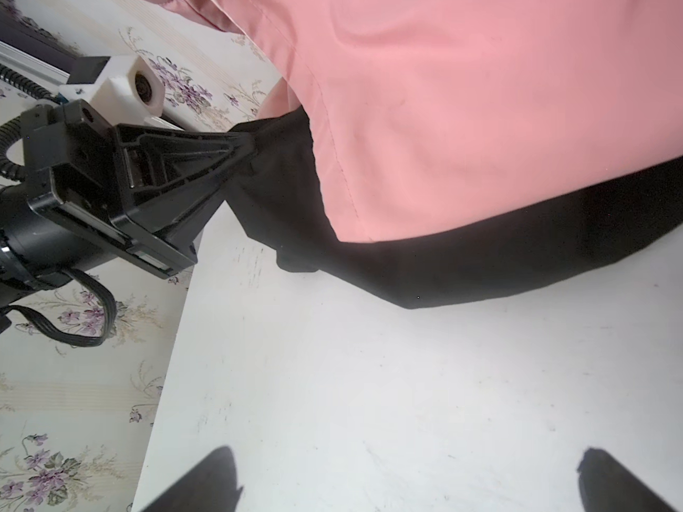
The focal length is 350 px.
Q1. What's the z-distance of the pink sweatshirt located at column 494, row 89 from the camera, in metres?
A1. 0.153 metres.

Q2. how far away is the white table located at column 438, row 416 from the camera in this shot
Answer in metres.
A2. 0.189 metres.

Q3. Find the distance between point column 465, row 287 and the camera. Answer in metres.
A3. 0.183 metres.

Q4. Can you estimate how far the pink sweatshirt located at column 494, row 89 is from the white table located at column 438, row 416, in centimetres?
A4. 15.9 centimetres.

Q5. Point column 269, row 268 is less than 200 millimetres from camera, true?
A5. No.

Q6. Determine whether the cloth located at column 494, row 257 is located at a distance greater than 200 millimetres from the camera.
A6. No.

